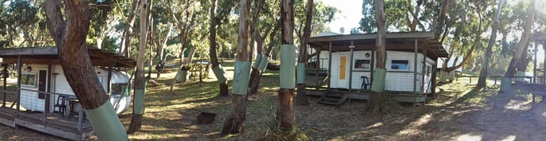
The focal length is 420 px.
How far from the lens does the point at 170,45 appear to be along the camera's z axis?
46.4 metres

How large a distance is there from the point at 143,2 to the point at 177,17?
1566 cm

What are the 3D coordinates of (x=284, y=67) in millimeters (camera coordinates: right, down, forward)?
(265, -66, 8876)

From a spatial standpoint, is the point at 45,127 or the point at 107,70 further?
the point at 107,70

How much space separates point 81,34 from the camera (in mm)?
7017

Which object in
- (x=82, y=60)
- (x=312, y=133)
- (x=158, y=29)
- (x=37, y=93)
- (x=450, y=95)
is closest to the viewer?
(x=82, y=60)

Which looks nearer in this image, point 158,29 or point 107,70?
point 107,70

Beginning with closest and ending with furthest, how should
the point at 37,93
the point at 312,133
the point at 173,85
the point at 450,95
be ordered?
the point at 312,133
the point at 37,93
the point at 450,95
the point at 173,85

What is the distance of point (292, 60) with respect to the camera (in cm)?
893

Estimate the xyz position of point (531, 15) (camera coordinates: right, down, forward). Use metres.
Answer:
(11.64, -2.48, 18.26)

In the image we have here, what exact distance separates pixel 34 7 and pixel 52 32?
17.4 m

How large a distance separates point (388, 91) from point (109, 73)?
9.85m

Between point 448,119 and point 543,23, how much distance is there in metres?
17.9

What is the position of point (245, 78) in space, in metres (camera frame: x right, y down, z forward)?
(-0.63, 0.19, 10.00)

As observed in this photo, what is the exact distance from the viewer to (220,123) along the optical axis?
12.7m

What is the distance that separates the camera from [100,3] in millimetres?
16986

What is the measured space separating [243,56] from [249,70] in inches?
16.4

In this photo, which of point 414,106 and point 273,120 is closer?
point 273,120

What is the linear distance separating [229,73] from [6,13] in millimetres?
15912

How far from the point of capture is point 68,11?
22.5 ft

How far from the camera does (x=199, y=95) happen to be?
806 inches

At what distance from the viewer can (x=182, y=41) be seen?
23301 mm

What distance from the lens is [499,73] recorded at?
5412cm
